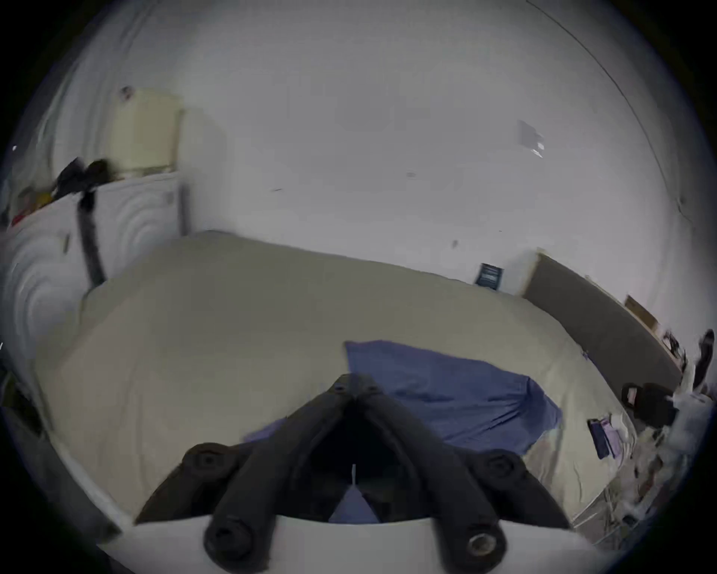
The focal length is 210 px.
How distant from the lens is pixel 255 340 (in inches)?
16.37

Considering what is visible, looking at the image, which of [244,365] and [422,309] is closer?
[244,365]

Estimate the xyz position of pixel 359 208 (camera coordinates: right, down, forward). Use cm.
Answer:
(0.2, -39.3, 99.9)

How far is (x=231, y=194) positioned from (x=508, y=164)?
60.40 inches

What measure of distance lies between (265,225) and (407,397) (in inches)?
41.73

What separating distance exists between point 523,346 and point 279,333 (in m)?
0.787

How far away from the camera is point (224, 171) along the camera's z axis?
35.44 inches

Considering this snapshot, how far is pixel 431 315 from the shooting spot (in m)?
0.677

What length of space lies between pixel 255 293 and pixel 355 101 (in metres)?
0.962

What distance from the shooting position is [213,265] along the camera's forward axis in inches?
25.73

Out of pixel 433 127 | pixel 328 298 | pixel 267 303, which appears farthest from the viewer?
pixel 433 127

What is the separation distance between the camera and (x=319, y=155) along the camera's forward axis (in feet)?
2.893

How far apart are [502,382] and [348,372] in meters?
0.373

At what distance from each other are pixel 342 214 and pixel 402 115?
593mm

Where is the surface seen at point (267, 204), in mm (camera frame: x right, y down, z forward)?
(-478, -437, 993)

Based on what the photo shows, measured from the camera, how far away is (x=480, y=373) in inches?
17.01

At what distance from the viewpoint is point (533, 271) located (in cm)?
104.6

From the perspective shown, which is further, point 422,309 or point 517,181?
point 517,181

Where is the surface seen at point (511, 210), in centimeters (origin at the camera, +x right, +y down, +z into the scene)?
(87.4, -44.5, 95.5)

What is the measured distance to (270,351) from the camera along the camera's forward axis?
402mm

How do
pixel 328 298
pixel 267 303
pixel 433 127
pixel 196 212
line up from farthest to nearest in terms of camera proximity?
pixel 196 212 > pixel 433 127 > pixel 328 298 > pixel 267 303

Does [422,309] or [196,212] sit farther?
[196,212]

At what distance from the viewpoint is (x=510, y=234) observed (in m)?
1.018
